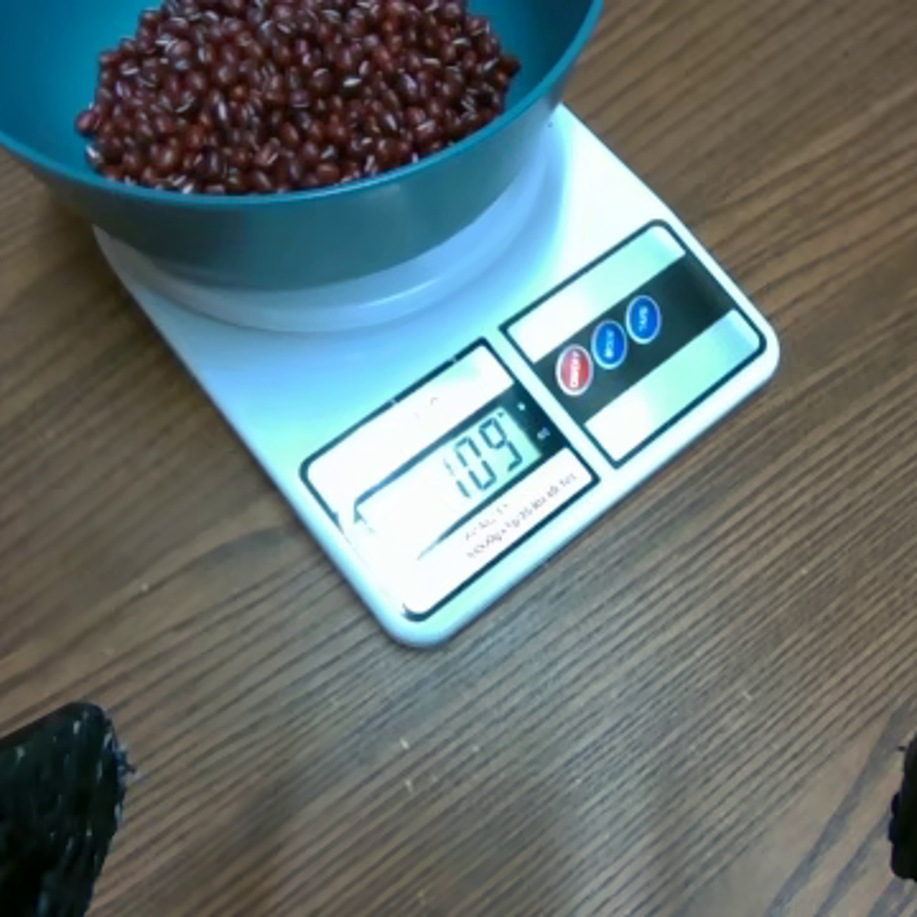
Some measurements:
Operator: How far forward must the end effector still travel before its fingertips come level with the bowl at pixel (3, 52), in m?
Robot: around 0.162 m
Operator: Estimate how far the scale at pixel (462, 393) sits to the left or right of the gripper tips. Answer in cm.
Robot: 1.8 cm left
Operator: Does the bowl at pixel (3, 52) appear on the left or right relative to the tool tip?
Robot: left
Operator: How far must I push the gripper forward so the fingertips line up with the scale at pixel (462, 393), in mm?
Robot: around 156 mm
